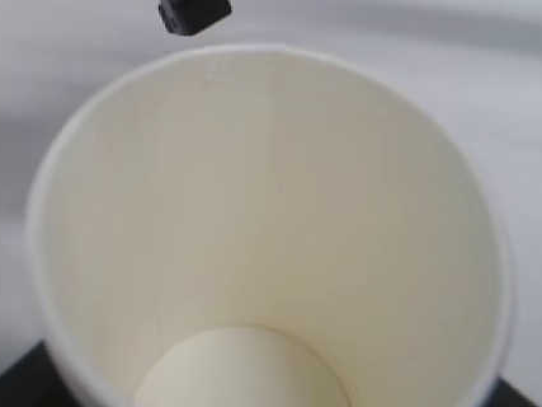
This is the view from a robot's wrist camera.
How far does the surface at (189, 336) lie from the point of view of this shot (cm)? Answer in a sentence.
The surface at (189, 336) is at a depth of 17.2 cm.

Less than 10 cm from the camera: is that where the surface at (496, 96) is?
No.

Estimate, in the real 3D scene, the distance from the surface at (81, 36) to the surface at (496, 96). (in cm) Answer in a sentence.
A string stretched from the surface at (81, 36) to the surface at (496, 96) would measure 21.6 cm.

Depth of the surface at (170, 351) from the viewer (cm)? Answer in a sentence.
The surface at (170, 351) lies at roughly 17.0 cm from the camera.

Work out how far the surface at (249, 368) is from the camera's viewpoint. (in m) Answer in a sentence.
The range from the camera to the surface at (249, 368) is 0.170 m.

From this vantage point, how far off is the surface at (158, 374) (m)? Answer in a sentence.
From the lens, the surface at (158, 374) is about 0.166 m away.

